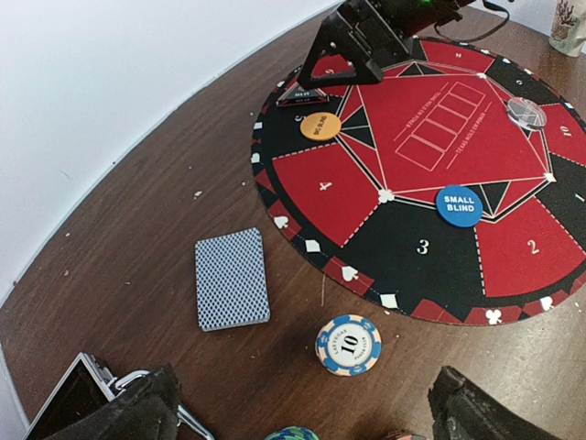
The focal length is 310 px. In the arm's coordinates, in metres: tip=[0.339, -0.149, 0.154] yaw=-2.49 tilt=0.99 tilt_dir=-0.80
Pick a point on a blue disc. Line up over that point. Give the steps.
Blue disc: pixel (459, 203)
Where the gripper would land: (335, 396)
Error right in the image ≈ 0.129 m
Error up in the image ≈ 0.164 m
Image right, in the arm's axes = (cos(yaw), sin(yaw)) = (cos(-2.49), sin(-2.49)) = (-0.795, -0.606)
Image up, in the arm's axes = (-sin(yaw), cos(yaw)) = (0.606, -0.795)
Move = error right · image right + error up · image up = 0.129 · (-0.795, -0.606) + 0.164 · (0.606, -0.795) = (-0.003, -0.209) m
Goal = tip + move = (0.339, -0.149) + (-0.003, -0.209) = (0.336, -0.358) m
Length of the move = √((-0.003)² + (-0.209)²) = 0.209 m
Lined up to begin with (within 0.02 m)? 0.209 ≥ 0.02, so no
